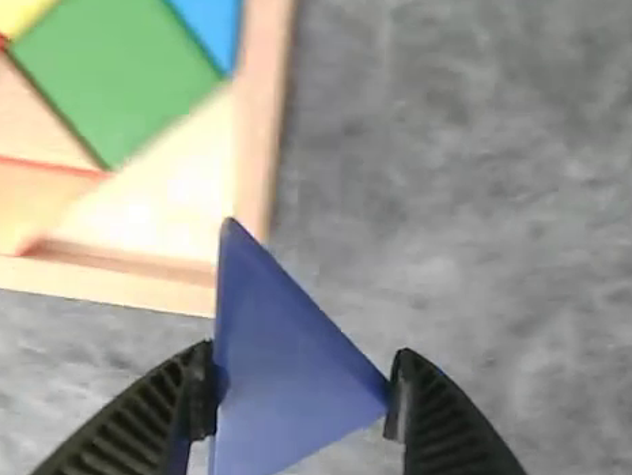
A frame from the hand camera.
dist point (454, 200) to point (140, 267)? I need it in centimeters. Round it. Return JSON.
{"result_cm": 9}

In this image, is point (162, 128) over 40 cm away from the camera? Return JSON.
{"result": false}

Estimate the distance between the camera and point (479, 162). I need it in centimeters. Round it. Return JSON.
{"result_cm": 16}

So how far away from us is point (290, 63) in this picture? I need it in centimeters. Round it. Return JSON.
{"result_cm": 15}

How far does the camera sit from point (16, 232)? I need it in centimeters. Round it. Return JSON.
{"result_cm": 16}

